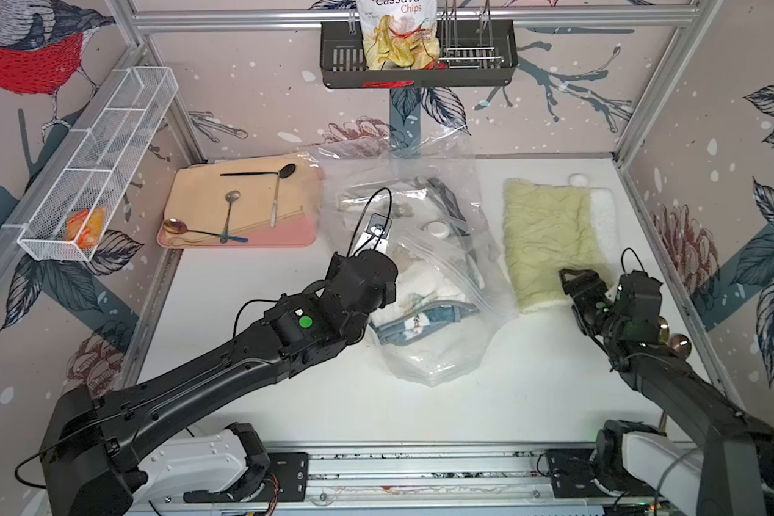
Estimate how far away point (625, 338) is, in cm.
68.9
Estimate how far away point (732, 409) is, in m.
0.489
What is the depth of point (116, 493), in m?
0.411
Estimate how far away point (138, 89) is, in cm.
93.9
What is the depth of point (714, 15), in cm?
92.6
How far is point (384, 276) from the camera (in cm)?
54.6
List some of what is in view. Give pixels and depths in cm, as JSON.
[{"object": "orange item in basket", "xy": [93, 230], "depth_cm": 67.9}, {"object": "beige wooden cutting board", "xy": [225, 196], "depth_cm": 115.0}, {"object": "small silver spoon", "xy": [232, 196], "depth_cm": 115.4}, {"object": "pink tray", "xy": [278, 203], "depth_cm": 113.0}, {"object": "black spoon", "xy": [288, 170], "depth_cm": 119.4}, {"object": "silver white-handled spoon", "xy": [285, 172], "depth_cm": 119.4}]
